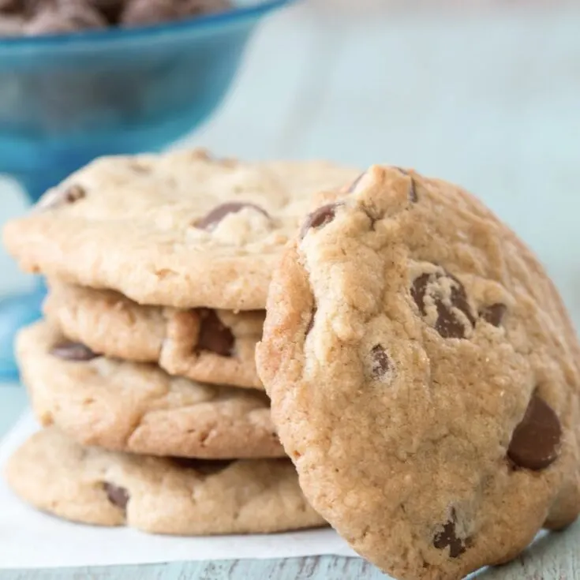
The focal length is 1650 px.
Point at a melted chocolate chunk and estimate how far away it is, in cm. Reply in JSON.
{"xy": [536, 437], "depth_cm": 29.5}
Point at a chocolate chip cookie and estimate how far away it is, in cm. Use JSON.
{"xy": [172, 226], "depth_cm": 33.0}
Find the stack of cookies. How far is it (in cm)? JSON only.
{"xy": [159, 343], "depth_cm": 31.9}
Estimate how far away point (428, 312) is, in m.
0.29
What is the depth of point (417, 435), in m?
0.28
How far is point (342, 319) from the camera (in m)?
0.28
